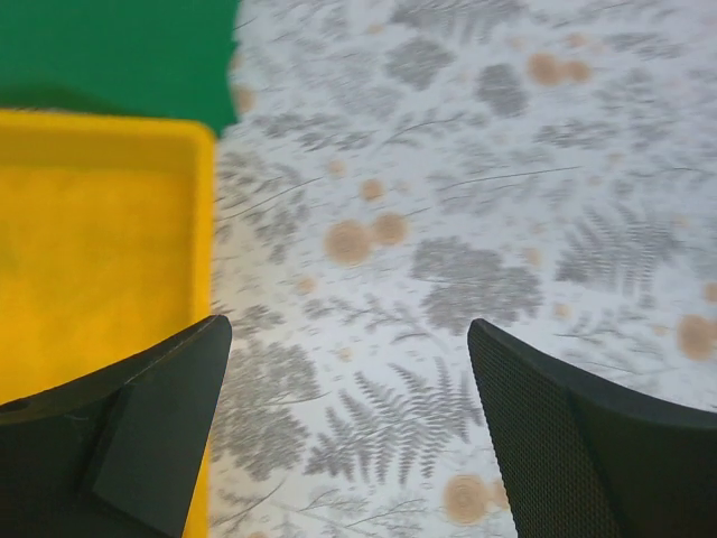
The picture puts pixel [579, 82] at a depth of 19 inches.
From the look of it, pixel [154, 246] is 14 inches from the camera.
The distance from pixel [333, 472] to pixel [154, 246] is 9 inches.
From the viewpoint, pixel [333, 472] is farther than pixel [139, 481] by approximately 10 inches.
